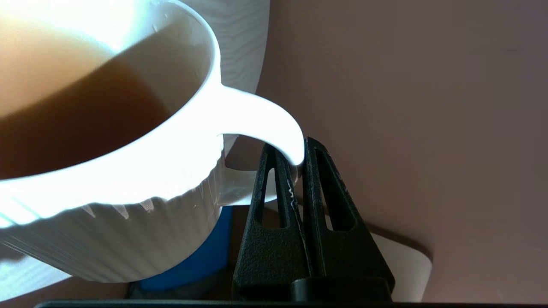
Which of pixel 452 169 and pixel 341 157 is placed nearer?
pixel 452 169

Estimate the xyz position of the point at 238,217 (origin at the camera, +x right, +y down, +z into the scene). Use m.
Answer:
(-0.098, 0.171, 0.782)

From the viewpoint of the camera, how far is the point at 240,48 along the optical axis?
0.409 meters

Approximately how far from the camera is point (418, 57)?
0.422m

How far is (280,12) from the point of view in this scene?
0.492 metres

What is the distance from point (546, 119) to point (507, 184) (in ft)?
0.391

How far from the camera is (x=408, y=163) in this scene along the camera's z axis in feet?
1.694

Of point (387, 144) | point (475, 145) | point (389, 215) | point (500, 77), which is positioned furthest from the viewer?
point (389, 215)

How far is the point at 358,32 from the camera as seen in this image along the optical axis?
0.445 m

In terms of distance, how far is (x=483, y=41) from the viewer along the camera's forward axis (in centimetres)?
37.4

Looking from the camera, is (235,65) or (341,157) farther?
(341,157)

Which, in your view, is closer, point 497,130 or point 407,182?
point 497,130

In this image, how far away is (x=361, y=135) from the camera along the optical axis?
1.757 feet

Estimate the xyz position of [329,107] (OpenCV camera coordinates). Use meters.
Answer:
(0.109, -0.096, 0.540)

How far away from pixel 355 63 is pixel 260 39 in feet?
0.551

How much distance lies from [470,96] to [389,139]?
141mm

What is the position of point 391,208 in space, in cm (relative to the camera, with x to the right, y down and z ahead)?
(25.1, 11.0, 58.6)

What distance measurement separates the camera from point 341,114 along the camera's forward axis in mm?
534

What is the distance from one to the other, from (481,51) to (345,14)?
0.666 feet

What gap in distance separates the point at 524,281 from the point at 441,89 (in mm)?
416

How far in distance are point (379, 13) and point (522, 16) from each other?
174 mm

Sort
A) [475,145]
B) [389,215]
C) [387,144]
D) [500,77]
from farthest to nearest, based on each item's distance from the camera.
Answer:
[389,215], [387,144], [475,145], [500,77]

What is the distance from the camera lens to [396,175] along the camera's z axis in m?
0.541
